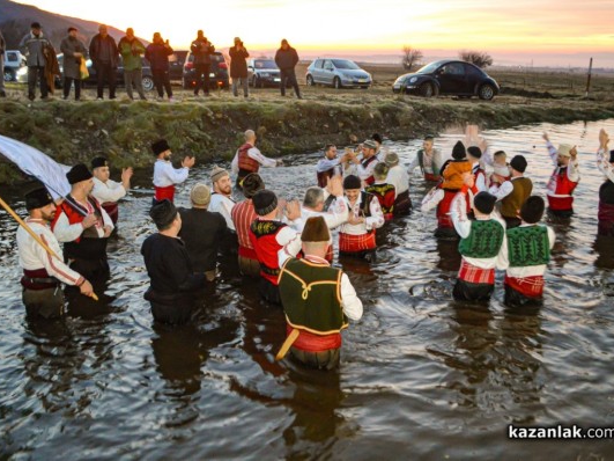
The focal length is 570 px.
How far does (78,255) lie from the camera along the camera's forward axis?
878 cm

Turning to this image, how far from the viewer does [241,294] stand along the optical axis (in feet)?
29.3

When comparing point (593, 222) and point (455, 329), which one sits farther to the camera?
point (593, 222)

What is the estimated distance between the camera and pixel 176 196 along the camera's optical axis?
1441 cm

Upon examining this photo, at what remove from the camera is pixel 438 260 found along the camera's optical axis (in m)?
10.5

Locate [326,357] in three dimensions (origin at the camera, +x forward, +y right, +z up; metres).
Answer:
(6.39, 0.22, -1.42)

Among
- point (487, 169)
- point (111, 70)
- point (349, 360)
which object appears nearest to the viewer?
point (349, 360)

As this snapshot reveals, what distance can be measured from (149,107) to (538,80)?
189ft

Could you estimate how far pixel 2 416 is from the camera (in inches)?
229

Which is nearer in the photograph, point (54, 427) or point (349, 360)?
point (54, 427)

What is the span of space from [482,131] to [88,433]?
24.4 metres

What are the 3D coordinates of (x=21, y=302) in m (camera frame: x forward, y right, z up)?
(8.35, -4.23, -1.07)

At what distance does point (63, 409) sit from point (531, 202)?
6.27 metres

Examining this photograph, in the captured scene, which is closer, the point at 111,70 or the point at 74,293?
the point at 74,293

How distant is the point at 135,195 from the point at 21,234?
7545 mm

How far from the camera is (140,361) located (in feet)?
22.7

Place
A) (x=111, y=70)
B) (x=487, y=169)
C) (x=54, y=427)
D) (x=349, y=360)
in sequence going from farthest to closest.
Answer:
(x=111, y=70) → (x=487, y=169) → (x=349, y=360) → (x=54, y=427)

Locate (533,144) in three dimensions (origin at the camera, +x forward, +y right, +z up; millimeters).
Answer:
(23179, 9175, 3489)

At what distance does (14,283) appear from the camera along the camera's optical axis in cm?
899

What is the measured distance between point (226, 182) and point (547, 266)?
5.86 meters

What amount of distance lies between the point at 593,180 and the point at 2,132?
1722 centimetres

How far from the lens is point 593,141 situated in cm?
2423

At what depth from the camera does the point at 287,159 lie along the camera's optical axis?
1968cm
